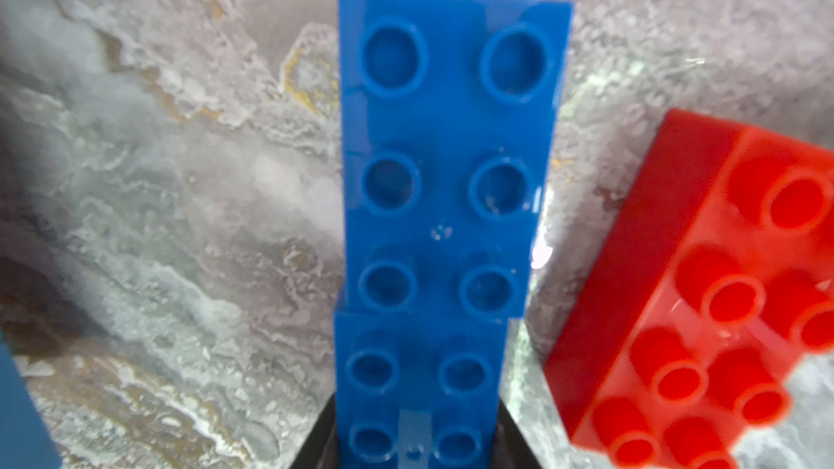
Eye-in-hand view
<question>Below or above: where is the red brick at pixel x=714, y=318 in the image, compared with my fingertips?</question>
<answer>Above.</answer>
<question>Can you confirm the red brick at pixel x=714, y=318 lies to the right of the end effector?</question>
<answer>Yes.</answer>
